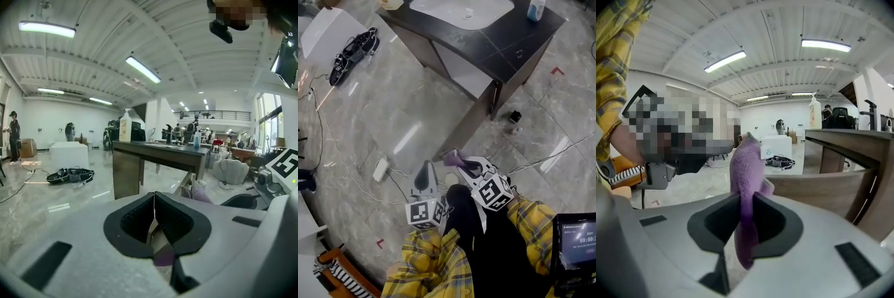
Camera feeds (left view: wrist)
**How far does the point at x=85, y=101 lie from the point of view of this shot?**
3935 mm

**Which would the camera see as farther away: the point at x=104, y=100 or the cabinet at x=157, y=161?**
The point at x=104, y=100

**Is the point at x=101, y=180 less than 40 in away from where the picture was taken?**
Nope

